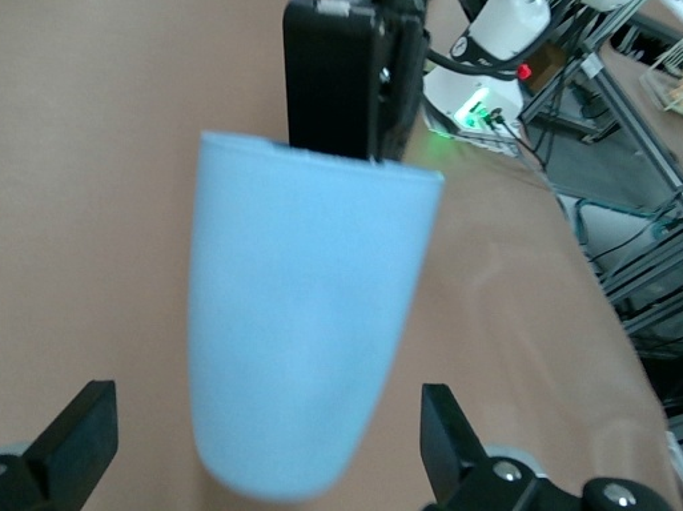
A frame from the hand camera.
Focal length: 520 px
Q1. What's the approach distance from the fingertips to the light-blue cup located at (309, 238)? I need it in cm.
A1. approx. 3.1 cm

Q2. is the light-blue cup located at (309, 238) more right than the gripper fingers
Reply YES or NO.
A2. YES

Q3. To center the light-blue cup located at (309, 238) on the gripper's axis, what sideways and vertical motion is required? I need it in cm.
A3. right 1.2 cm, up 4.4 cm

